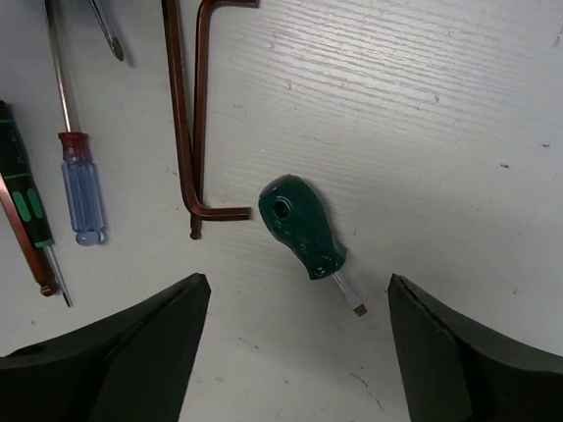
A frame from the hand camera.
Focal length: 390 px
Operator: would 5 cm of forward travel leave the gripper short of the hex key at [190, 162]
Robot: yep
Operator: Sideways, where's the blue screwdriver at [79, 171] compared to the fingertips? Use a full sentence.
Robot: To be in line with the blue screwdriver at [79, 171], the fingertips should slide 14.4 cm left.
Operator: Is the green stubby screwdriver at [292, 211] within 1 cm of the gripper's line of approach?
Robot: nope
